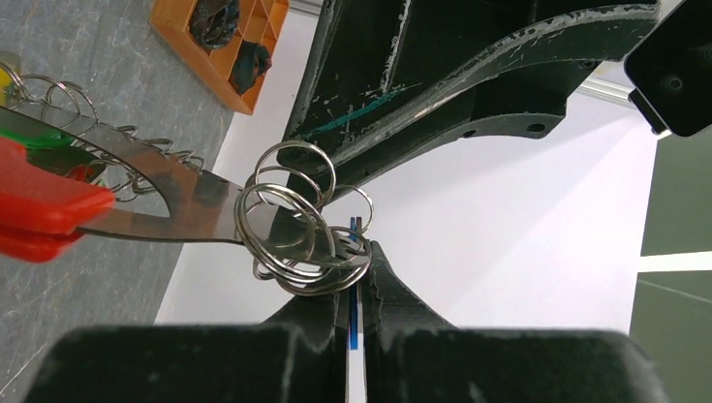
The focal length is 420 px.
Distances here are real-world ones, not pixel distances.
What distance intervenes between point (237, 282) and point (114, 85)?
0.466 meters

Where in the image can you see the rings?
(297,233)

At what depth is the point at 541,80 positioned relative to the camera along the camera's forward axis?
170mm

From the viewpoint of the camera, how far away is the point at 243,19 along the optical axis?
70.0cm

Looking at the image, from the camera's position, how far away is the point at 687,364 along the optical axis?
78.66 inches

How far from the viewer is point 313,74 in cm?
13.0

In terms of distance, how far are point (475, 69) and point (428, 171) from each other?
2.612 feet

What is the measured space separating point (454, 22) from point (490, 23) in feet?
0.040

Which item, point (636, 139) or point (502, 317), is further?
point (636, 139)

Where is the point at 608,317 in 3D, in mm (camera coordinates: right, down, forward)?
(530, 242, 862)

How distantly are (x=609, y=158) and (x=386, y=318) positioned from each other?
40.66 inches

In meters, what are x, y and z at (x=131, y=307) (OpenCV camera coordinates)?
(-0.374, 0.177, 0.699)

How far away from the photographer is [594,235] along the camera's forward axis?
2.943 feet

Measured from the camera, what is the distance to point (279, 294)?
33.58 inches

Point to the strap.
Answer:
(22,200)

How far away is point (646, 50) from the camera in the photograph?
17.0cm

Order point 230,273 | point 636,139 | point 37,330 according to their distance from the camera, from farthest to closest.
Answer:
point 636,139
point 230,273
point 37,330

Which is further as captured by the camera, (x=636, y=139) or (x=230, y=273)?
(x=636, y=139)

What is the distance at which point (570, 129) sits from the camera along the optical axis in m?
0.946

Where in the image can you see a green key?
(41, 137)
